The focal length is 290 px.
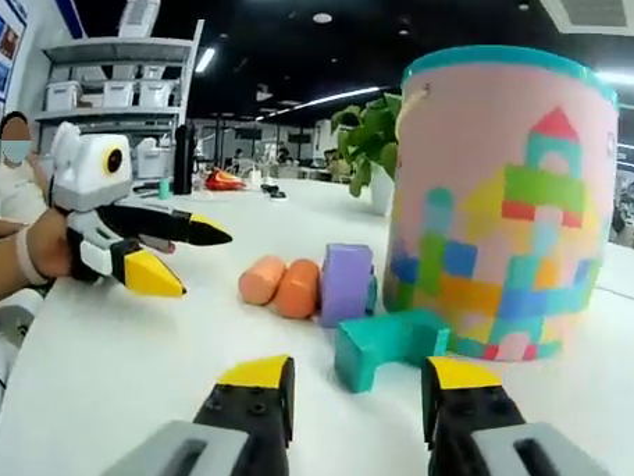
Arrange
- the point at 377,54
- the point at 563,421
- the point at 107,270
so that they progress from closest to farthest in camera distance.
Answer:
the point at 563,421 → the point at 107,270 → the point at 377,54

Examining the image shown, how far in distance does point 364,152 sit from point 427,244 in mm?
514

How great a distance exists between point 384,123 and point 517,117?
47.9 centimetres

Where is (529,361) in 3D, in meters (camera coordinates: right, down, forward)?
(0.141, 0.087, 0.148)

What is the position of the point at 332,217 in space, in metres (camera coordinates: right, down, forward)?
(0.034, -0.042, 0.616)

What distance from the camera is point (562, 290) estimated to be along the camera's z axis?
13.4 cm

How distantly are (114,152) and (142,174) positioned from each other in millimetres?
2305

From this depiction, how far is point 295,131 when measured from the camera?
20.162ft

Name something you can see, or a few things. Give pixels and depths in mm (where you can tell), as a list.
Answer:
- pink bucket (512, 209): 135 mm
- potted plant (367, 139): 617 mm
- person (11, 187)
- teal block (387, 345): 153 mm
- purple block (349, 283): 194 mm

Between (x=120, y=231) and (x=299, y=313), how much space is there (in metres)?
0.204

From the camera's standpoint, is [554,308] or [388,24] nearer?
[554,308]

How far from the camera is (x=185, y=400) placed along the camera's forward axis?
0.122 m

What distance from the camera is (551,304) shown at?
0.137m

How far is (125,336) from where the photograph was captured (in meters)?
0.164

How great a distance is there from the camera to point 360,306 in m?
0.198

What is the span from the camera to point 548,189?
124 millimetres

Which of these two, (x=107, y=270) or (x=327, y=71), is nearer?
(x=107, y=270)

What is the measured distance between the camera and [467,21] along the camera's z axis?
217.9 cm
